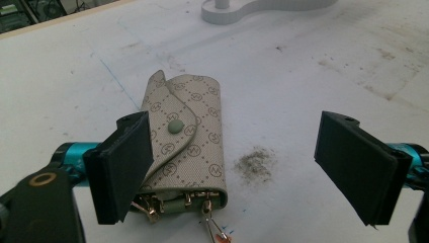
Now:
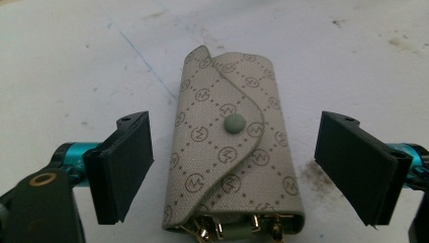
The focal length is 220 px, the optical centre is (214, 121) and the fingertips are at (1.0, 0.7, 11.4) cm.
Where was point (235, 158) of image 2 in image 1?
[172, 150]
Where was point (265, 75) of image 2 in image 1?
[208, 91]
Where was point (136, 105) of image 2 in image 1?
[109, 119]
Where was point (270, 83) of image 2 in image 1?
[212, 97]
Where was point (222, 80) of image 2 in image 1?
[170, 95]
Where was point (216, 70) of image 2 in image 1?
[167, 88]
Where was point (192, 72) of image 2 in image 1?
[151, 90]
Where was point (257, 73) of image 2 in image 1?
[202, 90]
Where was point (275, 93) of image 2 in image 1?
[216, 105]
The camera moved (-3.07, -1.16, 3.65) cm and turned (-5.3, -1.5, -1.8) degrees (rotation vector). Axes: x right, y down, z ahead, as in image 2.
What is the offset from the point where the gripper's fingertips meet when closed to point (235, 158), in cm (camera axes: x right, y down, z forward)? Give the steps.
Match in image 1: (172, 150)
Lens distortion: small
Without the rotation = (172, 150) rotated by (5.3, 1.5, 1.8) degrees = (178, 128)
Shift in x = 178 − 235 = -57 px
Pixels from centre = 178 − 214 = -36 px
Depth = (focal length × move right − pixels from centre × move ahead) ÷ shift = (220 × (-3.07) − (-36) × 3.65) ÷ (-57) = (-675.4 − (-131.4)) ÷ (-57) = -544 ÷ (-57) = 9.5 cm
Right of the camera = (x − centre x) × depth ÷ focal length = (235 − 214) × 9.5 ÷ 220 = 0.9 cm
Down from the camera = (y − centre y) × depth ÷ focal length = (158 − 121) × 9.5 ÷ 220 = 1.6 cm
From the fingertips = (right, down, depth) − fingertips = (0.9, 1.6, 9.5) − (1.0, 0.7, 11.4) = (-0.1, 0.9, -1.9) cm
Between the fingers? yes
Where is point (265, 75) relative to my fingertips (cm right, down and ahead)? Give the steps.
Match in image 1: (208, 91)
Lens distortion: small
Without the rotation = (208, 91) rotated by (5.3, 1.5, 1.8) degrees = (215, 70)
Shift in x = 215 − 265 = -50 px
Pixels from centre = 215 − 214 = 1 px
Depth = (focal length × move right − pixels from centre × move ahead) ÷ shift = (220 × (-3.07) − 1 × 3.65) ÷ (-50) = (-675.4 − 3.65) ÷ (-50) = -679.05 ÷ (-50) = 13.6 cm
Right of the camera = (x − centre x) × depth ÷ focal length = (265 − 214) × 13.6 ÷ 220 = 3.2 cm
Down from the camera = (y − centre y) × depth ÷ focal length = (75 − 121) × 13.6 ÷ 220 = -2.8 cm
From the fingertips = (right, down, depth) − fingertips = (3.2, -2.8, 13.6) − (1.0, 0.7, 11.4) = (2.2, -3.5, 2.2) cm
Between the fingers? no
